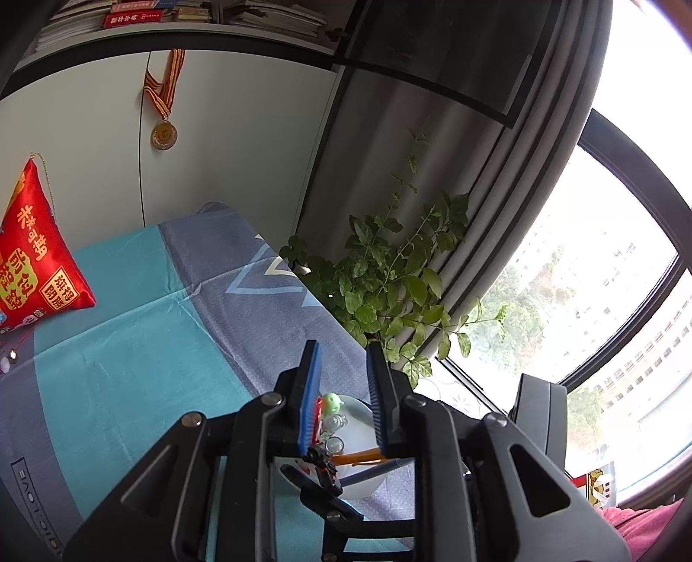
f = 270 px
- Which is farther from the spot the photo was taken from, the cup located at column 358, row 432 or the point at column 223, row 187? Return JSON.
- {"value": "point at column 223, row 187"}
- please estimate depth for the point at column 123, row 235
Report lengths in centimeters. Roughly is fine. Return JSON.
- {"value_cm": 32}
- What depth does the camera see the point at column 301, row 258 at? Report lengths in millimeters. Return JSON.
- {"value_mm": 690}
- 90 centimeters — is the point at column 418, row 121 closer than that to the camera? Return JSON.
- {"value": true}
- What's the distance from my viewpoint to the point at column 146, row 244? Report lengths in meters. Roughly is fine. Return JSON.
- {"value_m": 0.33}
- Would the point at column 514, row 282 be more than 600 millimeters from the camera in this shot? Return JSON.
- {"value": true}
